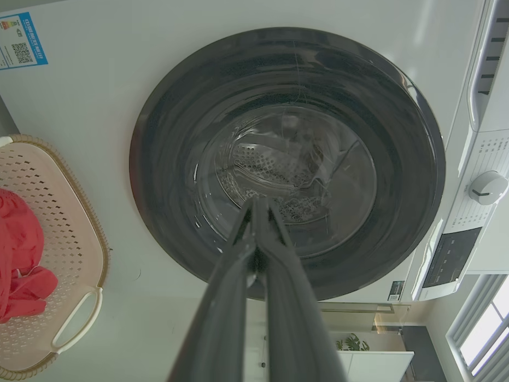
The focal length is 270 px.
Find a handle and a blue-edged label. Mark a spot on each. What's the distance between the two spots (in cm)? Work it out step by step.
Handle: pixel (97, 290), depth ≈ 47.1 cm
Blue-edged label: pixel (5, 33), depth ≈ 36.1 cm
Gap across the image ≈ 41.3 cm
Depth gap = 47.1 - 36.1 = 11.0 cm
Total distance = √(gap across the image² + depth gap²) = √(41.3² + 11.0²) = 42.7 cm
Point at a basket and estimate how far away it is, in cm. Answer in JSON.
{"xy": [15, 348], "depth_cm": 36.6}
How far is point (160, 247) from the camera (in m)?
0.56
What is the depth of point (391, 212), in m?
0.42
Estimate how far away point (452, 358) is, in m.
2.14
